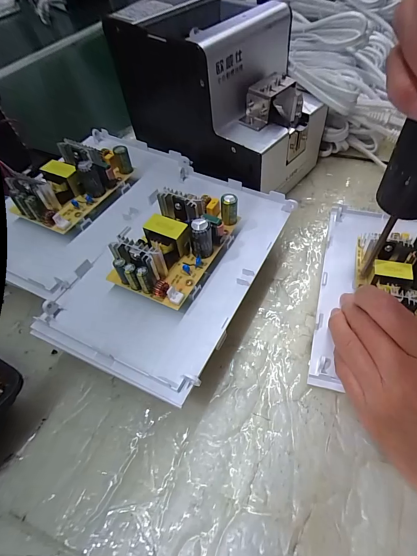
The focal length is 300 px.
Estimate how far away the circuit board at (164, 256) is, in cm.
22.7
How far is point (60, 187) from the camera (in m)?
0.251
